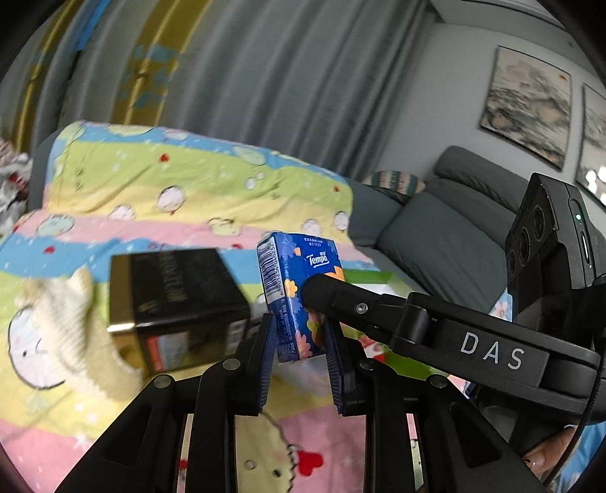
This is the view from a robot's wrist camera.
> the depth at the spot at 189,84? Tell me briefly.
Close to 665 millimeters.
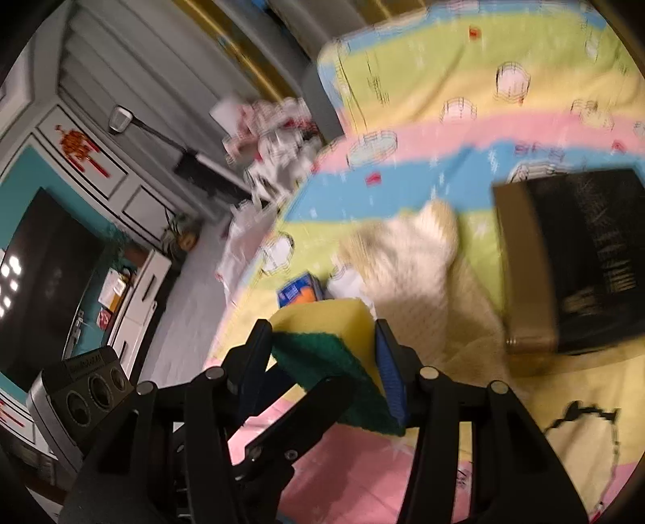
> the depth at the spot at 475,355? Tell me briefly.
Close to 140 millimeters.
